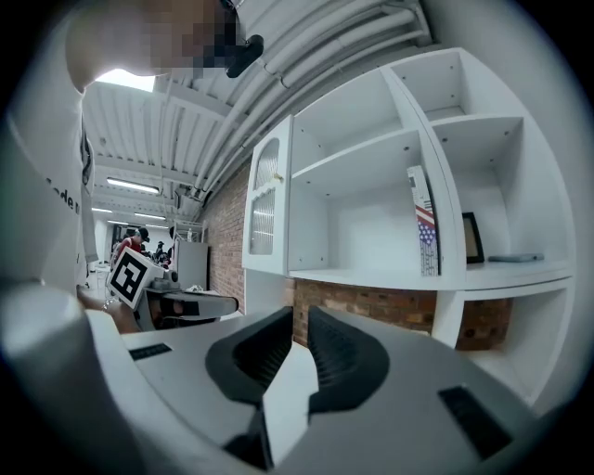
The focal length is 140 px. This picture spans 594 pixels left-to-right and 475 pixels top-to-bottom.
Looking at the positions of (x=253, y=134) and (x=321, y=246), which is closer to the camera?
(x=321, y=246)

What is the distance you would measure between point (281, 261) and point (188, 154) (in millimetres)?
2732

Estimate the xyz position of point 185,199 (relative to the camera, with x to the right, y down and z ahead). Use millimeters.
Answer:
(-2849, -955, 2897)

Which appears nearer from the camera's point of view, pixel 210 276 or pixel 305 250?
pixel 305 250

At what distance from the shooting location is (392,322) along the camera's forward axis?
43.0 centimetres

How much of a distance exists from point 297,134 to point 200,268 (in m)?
2.48

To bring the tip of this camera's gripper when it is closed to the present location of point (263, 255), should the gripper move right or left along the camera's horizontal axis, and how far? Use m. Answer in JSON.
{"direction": "left", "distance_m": 0.118}

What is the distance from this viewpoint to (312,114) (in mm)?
467

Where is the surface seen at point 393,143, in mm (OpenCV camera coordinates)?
(222, -223, 255)

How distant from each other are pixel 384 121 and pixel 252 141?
1396 millimetres

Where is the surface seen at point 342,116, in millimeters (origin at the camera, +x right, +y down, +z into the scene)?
(185, -507, 462)

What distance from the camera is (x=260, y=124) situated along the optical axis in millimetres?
1120

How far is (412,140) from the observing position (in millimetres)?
229

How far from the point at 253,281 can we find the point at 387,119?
94.2 cm

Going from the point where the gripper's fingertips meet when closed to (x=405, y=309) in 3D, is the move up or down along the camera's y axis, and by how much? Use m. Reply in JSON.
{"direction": "down", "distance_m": 0.209}

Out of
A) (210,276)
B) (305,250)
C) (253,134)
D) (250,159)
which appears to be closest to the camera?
(305,250)

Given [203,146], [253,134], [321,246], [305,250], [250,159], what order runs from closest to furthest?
1. [305,250]
2. [321,246]
3. [253,134]
4. [250,159]
5. [203,146]

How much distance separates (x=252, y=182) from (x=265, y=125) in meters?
0.93

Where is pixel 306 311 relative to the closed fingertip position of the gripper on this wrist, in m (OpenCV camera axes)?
(0.052, 0.351, 0.612)

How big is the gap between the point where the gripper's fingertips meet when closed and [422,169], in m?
0.39

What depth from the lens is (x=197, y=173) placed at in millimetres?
2388

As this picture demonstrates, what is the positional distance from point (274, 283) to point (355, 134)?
2.760ft

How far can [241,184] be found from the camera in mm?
1566

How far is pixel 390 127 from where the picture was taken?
429 millimetres

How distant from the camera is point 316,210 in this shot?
54.8cm

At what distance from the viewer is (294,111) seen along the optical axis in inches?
39.44

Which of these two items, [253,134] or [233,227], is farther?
[233,227]
